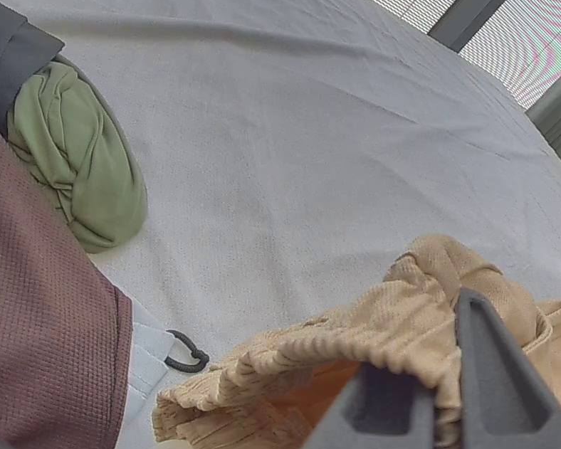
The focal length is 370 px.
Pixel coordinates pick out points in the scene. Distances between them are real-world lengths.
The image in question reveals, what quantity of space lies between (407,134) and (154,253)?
0.451 m

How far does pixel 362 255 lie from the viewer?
38.1 centimetres

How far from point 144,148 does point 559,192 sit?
998mm

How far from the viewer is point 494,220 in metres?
0.550

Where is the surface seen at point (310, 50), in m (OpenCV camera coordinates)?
(0.036, -0.282, 0.574)

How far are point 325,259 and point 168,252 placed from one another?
14.0 centimetres

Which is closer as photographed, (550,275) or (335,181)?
(335,181)

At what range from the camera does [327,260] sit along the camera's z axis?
1.177 ft

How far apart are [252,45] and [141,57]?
176 mm

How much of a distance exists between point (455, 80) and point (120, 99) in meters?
0.971

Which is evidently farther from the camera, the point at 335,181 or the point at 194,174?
the point at 335,181

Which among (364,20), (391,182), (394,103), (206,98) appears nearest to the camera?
(206,98)

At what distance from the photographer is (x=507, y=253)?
501mm

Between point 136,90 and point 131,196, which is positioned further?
point 136,90

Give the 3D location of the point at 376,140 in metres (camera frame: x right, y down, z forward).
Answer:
(0.135, -0.119, 0.519)

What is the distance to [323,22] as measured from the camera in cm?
69.1

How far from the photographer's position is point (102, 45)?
353 mm

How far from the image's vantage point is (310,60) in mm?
553

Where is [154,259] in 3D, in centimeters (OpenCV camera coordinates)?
(-9.2, 2.7, 28.8)

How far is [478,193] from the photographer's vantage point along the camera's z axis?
1.914 ft

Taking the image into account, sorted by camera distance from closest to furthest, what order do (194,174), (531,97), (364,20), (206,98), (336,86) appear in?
(194,174) → (206,98) → (336,86) → (364,20) → (531,97)

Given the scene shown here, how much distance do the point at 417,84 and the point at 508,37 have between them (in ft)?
3.033

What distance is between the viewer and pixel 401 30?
0.991 m
